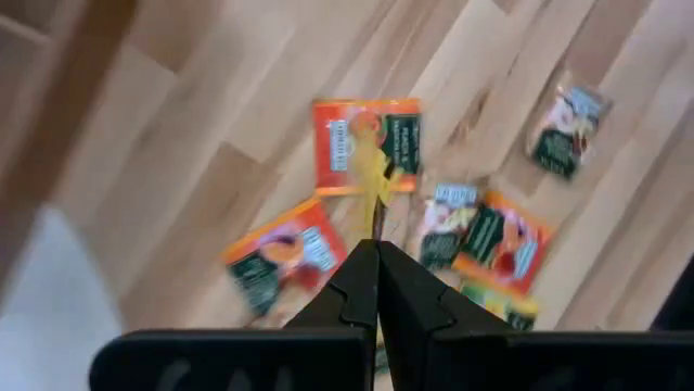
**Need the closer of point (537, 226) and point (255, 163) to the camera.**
Point (255, 163)

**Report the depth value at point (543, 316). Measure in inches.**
Approx. 11.7 in

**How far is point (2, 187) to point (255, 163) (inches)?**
Approx. 5.5 in

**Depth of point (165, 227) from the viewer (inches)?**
Approx. 8.9 in

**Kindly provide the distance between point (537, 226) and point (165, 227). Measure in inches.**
Approx. 10.9 in

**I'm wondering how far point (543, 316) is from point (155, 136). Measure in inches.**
Approx. 13.0 in

